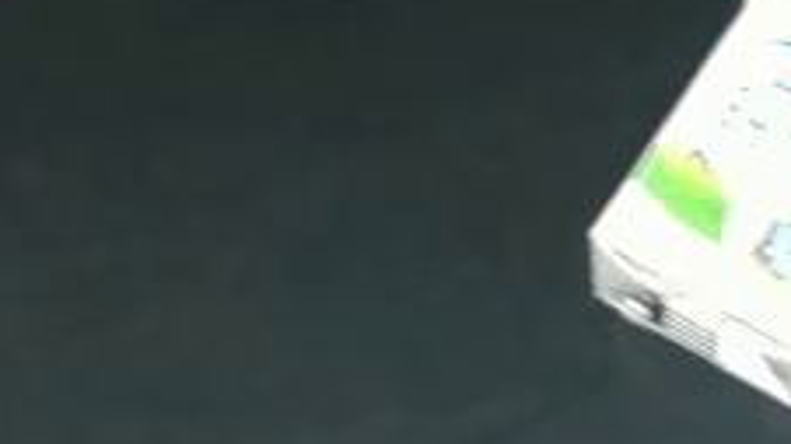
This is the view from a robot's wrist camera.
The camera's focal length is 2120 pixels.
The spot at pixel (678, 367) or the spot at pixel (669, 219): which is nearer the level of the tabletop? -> the spot at pixel (678, 367)
